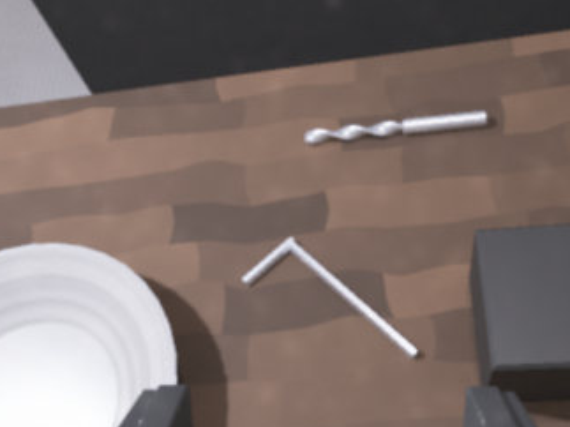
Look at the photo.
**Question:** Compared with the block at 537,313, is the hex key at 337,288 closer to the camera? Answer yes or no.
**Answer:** no

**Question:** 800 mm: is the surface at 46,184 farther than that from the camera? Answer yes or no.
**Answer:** no

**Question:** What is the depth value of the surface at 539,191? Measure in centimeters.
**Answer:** approximately 29 cm

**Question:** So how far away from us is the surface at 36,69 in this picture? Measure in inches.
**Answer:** approximately 63 in

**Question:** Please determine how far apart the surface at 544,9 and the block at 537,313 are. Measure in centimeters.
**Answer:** approximately 65 cm

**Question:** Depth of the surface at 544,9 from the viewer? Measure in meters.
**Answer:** approximately 0.76 m

